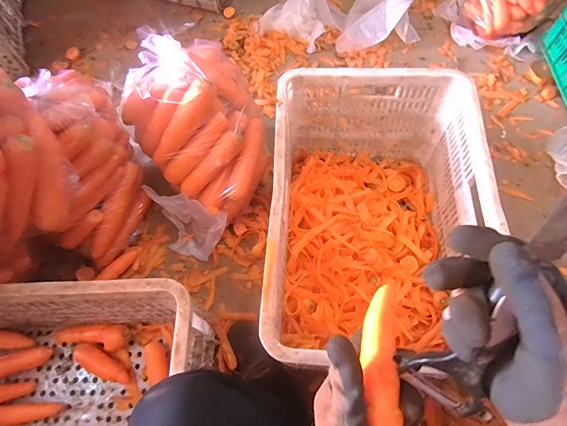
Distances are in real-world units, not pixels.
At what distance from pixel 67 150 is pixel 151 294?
287 millimetres

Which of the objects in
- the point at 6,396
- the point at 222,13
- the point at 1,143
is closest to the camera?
the point at 1,143

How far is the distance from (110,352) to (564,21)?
1.382m

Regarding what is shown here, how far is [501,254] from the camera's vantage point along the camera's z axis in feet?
0.713

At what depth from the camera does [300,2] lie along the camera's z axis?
3.496 ft

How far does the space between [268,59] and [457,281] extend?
98.4 centimetres

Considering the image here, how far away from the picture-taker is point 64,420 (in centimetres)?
65.0

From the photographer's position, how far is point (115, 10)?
1174 mm

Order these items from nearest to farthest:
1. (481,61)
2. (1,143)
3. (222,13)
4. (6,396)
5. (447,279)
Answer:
1. (447,279)
2. (1,143)
3. (6,396)
4. (481,61)
5. (222,13)

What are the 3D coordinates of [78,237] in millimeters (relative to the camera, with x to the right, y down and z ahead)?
(-421, 51, 723)

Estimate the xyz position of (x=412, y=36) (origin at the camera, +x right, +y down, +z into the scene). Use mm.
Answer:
(393, -538, 1076)

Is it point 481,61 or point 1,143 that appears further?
point 481,61

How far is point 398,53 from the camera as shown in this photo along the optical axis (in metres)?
1.053

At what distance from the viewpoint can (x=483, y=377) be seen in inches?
9.64

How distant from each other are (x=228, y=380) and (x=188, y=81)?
1.755ft

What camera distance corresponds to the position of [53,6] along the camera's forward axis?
118.2 cm

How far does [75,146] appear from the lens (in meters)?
0.593

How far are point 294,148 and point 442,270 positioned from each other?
0.652m

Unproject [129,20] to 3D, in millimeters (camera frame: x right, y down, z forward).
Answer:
(-503, -630, 1152)

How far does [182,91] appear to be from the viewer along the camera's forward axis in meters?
0.676

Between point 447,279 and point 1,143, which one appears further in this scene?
point 1,143

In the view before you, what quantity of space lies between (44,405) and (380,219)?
0.739 m
